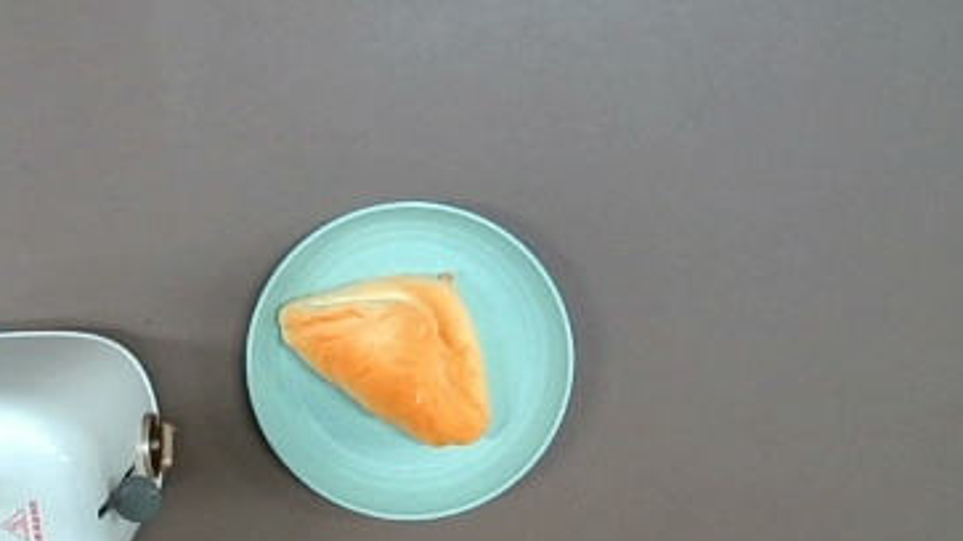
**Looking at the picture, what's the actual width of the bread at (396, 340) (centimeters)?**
Approx. 9.2 cm

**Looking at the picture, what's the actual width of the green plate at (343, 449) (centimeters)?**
Approx. 20.0 cm

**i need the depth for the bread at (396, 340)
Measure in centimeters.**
Approx. 60.0 cm

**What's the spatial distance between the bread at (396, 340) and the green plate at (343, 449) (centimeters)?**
Approx. 9.5 cm

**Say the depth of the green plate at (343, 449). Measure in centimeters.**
Approx. 65.2 cm

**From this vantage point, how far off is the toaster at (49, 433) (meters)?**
Approx. 0.499 m

